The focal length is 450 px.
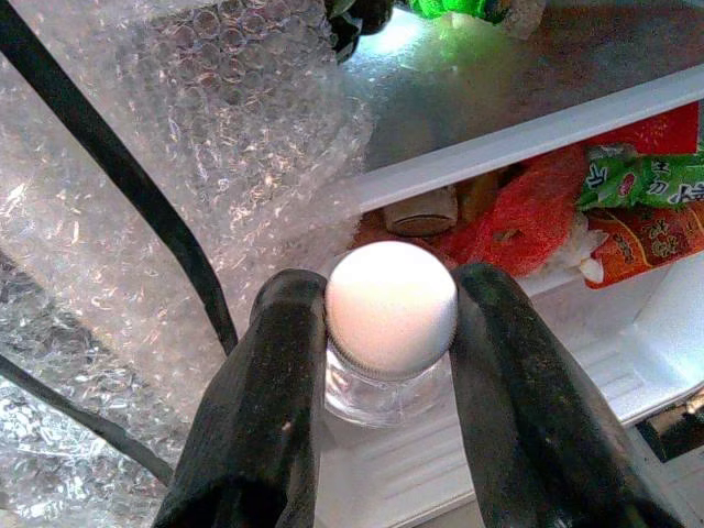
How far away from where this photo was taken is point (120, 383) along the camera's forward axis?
17.3 cm

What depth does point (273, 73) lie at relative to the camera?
0.195 meters

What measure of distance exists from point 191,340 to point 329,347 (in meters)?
0.116

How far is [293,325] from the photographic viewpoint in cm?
7.7

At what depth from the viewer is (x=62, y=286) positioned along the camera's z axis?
0.462 feet

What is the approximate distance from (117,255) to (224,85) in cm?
8.1

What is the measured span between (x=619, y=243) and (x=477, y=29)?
0.923ft

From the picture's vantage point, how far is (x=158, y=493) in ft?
0.764

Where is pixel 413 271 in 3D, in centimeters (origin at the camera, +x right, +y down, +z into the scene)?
(1.2, 0.2, 9.3)

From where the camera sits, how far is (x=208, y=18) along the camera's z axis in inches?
6.81

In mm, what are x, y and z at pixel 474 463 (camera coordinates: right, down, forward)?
(22, 36, 81)

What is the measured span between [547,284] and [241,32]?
43.8cm

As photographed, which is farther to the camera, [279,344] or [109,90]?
[109,90]

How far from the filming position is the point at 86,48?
135 mm

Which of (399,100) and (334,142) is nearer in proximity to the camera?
(334,142)

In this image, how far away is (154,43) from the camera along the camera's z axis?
0.160 metres

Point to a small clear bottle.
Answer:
[388,330]

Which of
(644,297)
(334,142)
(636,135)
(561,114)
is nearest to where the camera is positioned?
(334,142)
